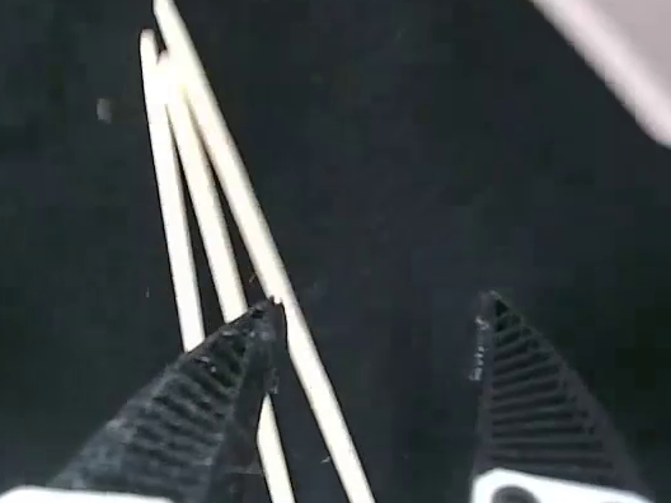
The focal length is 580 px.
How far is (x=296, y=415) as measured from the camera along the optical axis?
7.54 inches

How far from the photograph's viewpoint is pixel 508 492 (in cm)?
8.1

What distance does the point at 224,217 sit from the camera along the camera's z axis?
7.32 inches

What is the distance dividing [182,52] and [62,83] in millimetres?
39

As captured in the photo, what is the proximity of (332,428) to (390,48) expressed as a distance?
4.95 inches

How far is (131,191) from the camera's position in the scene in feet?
0.604

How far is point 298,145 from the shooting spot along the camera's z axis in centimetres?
18.6

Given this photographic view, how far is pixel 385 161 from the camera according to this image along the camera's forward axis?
18.8 centimetres

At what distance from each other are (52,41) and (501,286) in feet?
0.540

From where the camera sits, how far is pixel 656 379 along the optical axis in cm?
19.8

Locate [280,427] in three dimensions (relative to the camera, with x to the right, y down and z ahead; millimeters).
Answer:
(-18, 58, 192)

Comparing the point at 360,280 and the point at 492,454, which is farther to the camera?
the point at 360,280

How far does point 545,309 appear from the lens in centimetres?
19.4

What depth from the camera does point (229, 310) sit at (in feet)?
0.613

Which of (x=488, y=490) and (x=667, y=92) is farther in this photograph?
(x=667, y=92)

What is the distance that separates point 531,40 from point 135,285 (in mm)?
151

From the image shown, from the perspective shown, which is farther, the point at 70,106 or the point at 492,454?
the point at 70,106

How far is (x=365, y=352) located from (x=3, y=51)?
0.493ft

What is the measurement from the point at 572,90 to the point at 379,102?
0.064m

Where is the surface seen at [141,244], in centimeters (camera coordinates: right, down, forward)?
(-6.3, -0.2, 18.5)

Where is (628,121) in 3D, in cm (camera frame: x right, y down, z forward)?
(9.6, -4.3, 19.2)
